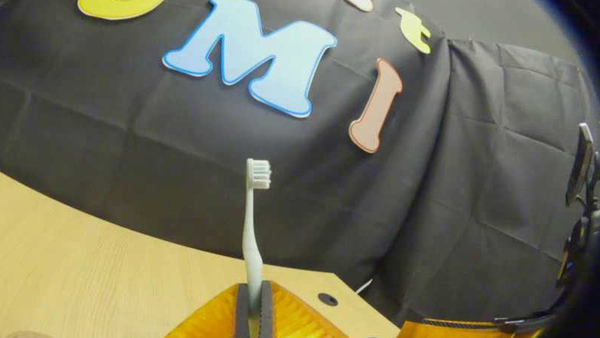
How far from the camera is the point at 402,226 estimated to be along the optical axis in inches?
36.54

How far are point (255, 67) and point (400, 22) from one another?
758mm

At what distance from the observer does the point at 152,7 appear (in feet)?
1.41

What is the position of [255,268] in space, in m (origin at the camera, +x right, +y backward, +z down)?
(-0.025, -0.133, 0.070)

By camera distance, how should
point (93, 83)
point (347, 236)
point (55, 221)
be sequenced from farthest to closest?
point (347, 236) → point (93, 83) → point (55, 221)

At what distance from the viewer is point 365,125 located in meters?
0.75

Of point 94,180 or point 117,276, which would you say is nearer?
point 117,276

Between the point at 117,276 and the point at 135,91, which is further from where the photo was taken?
the point at 135,91

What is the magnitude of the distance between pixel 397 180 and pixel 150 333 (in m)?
0.88

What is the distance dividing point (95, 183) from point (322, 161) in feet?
2.12

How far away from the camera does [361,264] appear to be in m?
0.90

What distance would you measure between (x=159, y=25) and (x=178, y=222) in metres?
0.64

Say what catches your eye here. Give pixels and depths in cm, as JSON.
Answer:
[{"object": "upright toothbrush", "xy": [253, 262], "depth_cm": 13.7}]

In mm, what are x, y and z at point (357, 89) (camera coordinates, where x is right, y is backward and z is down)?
(192, -709, -284)

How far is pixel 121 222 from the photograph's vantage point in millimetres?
481

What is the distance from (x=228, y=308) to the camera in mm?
90

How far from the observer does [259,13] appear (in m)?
0.55

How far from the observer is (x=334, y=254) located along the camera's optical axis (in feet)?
2.71
